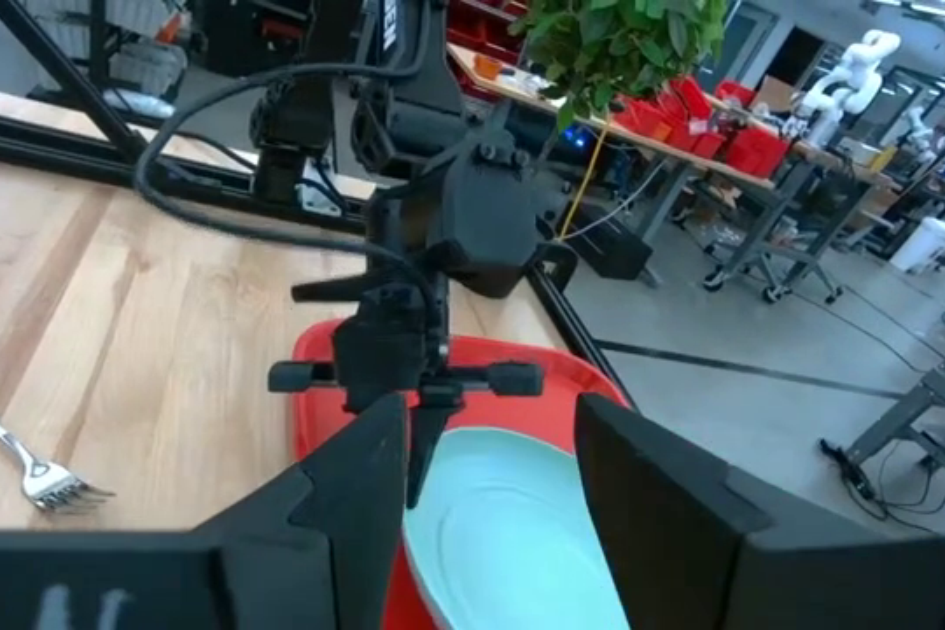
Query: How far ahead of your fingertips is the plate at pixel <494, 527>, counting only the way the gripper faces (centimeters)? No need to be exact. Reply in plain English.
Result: The approach-axis offset between the TCP and the plate at pixel <494, 527> is 24 centimeters.
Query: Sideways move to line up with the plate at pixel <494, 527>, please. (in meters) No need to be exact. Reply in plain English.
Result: The lateral shift required before the jaws line up with the plate at pixel <494, 527> is 0.03 meters to the right.
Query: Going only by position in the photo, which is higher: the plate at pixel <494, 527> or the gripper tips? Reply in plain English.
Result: The gripper tips are higher in the photo.
